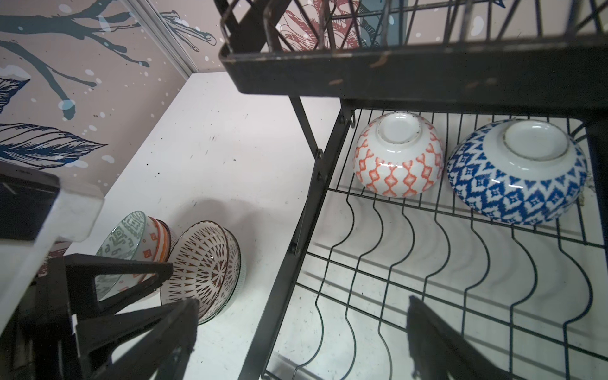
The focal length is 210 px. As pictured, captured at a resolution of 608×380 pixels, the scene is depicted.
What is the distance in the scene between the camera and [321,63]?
0.081m

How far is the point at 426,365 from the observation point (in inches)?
3.22

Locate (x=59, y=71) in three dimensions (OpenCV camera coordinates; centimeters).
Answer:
(-52.5, -23.3, 46.1)

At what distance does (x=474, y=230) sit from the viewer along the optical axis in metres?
0.242

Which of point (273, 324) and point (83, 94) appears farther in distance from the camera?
point (83, 94)

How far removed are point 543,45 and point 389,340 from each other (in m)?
0.249

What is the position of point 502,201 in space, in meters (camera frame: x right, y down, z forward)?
(0.203, 0.014, 0.216)

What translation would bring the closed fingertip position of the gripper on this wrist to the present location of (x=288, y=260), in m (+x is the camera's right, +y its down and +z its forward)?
(-0.016, 0.028, 0.154)

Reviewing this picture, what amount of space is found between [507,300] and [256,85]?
0.922ft

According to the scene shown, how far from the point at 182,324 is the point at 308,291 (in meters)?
0.217

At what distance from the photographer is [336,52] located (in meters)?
0.076

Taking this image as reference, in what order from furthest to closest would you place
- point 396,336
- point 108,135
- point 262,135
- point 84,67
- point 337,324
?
1. point 108,135
2. point 84,67
3. point 262,135
4. point 337,324
5. point 396,336

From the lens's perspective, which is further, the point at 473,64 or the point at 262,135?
the point at 262,135

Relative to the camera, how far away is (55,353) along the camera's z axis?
0.441 feet

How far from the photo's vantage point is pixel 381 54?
70 mm

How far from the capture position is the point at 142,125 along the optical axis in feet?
2.032

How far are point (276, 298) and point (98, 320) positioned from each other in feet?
0.479

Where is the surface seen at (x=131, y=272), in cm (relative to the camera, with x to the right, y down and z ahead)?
(-16.0, 7.4, 20.0)

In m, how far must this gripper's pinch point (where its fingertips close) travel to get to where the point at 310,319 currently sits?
0.197

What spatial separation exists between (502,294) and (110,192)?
2.391 feet

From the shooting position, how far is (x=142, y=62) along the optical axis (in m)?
0.589

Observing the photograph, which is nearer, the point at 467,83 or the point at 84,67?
the point at 467,83

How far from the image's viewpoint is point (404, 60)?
6.9 cm

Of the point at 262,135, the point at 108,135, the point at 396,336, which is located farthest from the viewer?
the point at 108,135

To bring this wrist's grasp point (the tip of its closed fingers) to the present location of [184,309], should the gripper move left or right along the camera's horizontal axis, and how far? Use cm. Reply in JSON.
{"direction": "left", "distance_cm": 4.8}

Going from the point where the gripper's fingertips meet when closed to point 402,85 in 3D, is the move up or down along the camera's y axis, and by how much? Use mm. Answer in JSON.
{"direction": "up", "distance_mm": 85}

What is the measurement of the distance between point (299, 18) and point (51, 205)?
0.505 meters
